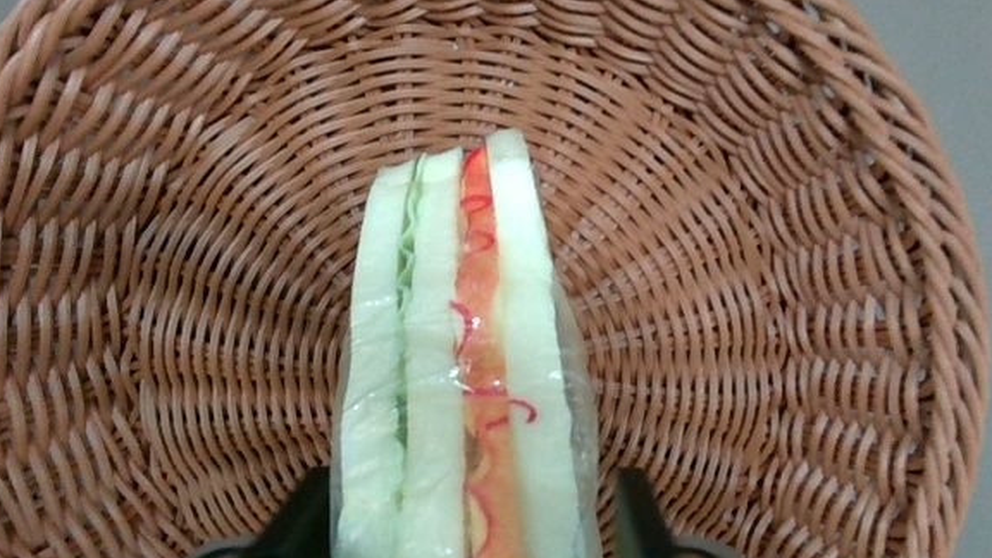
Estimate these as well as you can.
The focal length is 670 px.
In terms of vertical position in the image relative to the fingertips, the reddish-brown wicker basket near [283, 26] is further up.
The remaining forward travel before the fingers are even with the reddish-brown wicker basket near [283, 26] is 0.053 metres.
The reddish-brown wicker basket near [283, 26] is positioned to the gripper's left.
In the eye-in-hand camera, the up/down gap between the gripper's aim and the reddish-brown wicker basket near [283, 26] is 0.120 metres up.
